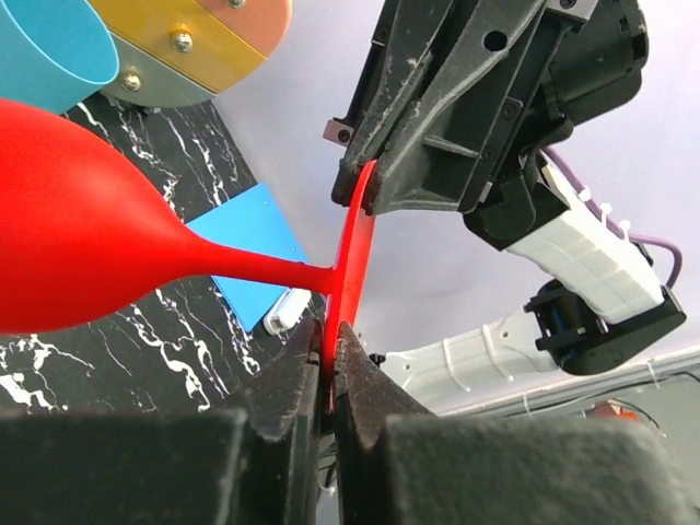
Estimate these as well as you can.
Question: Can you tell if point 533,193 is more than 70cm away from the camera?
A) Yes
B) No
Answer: B

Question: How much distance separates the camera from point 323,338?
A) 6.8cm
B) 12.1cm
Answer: B

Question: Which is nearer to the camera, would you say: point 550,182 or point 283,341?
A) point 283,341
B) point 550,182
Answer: B

